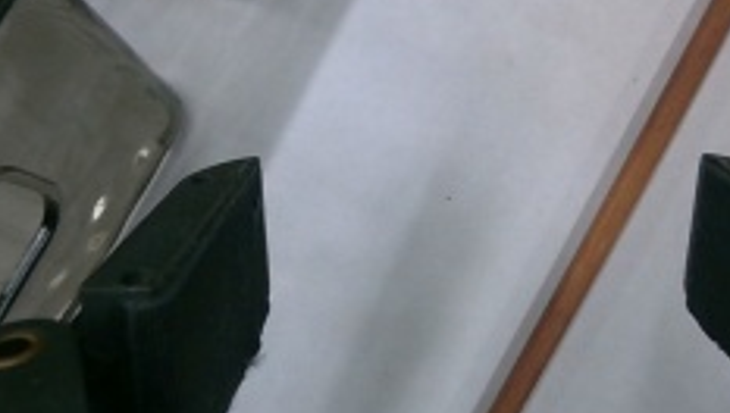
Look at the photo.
Q1. How far is the chopstick @ (615, 208) from me, looking through this camera?
A) 30.1 cm B) 16.3 cm
A1. B

Q2. What depth would a depth sensor at the camera report for point (427, 111)?
A) 17.3 cm B) 36.0 cm
A2. A

Q3. How far is it from point (427, 111) over to the chopstick @ (615, 208)?
A) 5.3 cm B) 23.6 cm C) 2.5 cm D) 11.2 cm
A3. A

Q4. what depth is point (302, 408) at
A) 126.4 cm B) 16.3 cm C) 63.9 cm D) 32.3 cm
A4. B

Q5. What's the depth to point (637, 1)?
A) 17.3 cm B) 27.3 cm
A5. A

Q6. Find the depth of point (155, 79).
A) 9.7 cm B) 5.9 cm C) 15.8 cm D) 3.6 cm
A6. C

